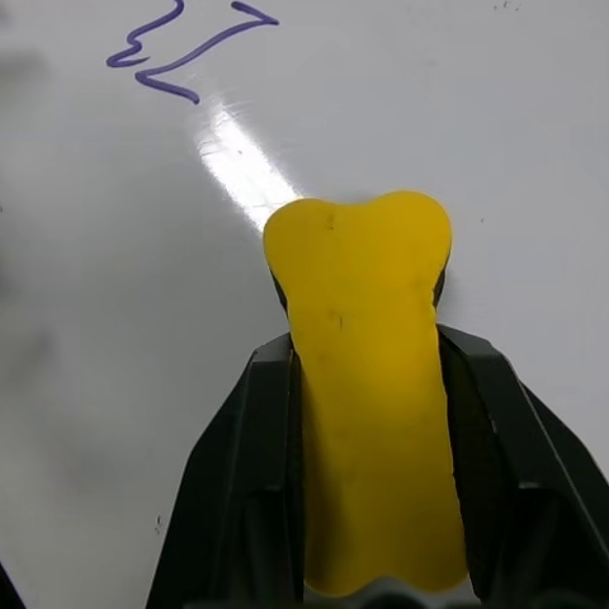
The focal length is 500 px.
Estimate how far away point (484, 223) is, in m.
0.120
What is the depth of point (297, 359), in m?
0.086
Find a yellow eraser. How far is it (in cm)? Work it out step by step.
Position in the image: (368, 382)
Edges: (355, 203), (378, 577)
Apparent span = √((378 − 355)² + (577 − 203)²) = 375 px
Physical span ≈ 6.5 cm
Depth = focal length × physical span / apparent span = 500 × 6.5 / 375 = 8.7 cm
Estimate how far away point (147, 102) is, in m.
0.130
